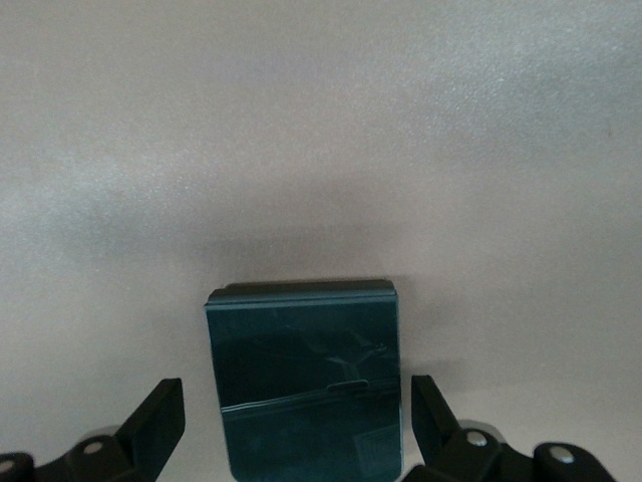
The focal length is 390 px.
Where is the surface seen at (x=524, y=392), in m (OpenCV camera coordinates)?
(0.083, 0.062, 0.160)

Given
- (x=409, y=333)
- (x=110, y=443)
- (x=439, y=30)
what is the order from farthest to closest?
(x=409, y=333)
(x=439, y=30)
(x=110, y=443)

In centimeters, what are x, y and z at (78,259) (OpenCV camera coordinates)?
(-10.1, 0.7, 16.0)

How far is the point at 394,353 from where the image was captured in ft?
0.468

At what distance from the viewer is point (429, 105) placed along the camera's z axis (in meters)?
0.138

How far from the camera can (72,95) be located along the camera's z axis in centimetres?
14.5

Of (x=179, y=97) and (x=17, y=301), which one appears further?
(x=17, y=301)

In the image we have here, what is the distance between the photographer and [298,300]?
142 mm

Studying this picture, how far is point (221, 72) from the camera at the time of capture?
0.140 m

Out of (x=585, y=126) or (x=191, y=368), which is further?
(x=191, y=368)

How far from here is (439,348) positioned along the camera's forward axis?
158 mm

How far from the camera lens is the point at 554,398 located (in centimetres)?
16.0

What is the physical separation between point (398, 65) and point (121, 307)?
0.146 metres

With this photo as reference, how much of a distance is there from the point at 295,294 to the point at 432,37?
10.3 centimetres

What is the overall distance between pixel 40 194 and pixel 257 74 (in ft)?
0.328

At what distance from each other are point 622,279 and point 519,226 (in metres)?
0.046

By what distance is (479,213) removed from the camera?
145 mm

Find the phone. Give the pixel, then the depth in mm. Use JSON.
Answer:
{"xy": [305, 372], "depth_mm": 146}
